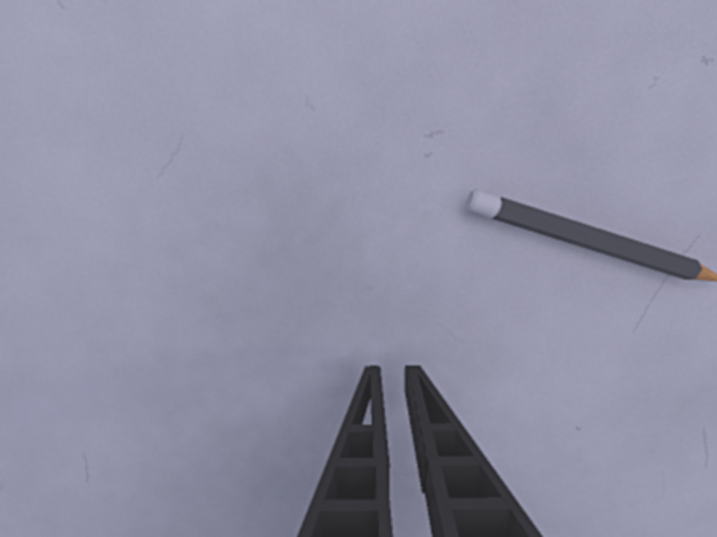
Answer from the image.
nearer item, point x=156, y=374 vs point x=589, y=11 = point x=589, y=11
nearer item, point x=296, y=204 vs point x=699, y=387 = point x=296, y=204
nearer item, the pencil located at x=588, y=236 vs point x=117, y=528 = the pencil located at x=588, y=236
nearer item, point x=420, y=117 vs point x=565, y=522 = point x=420, y=117
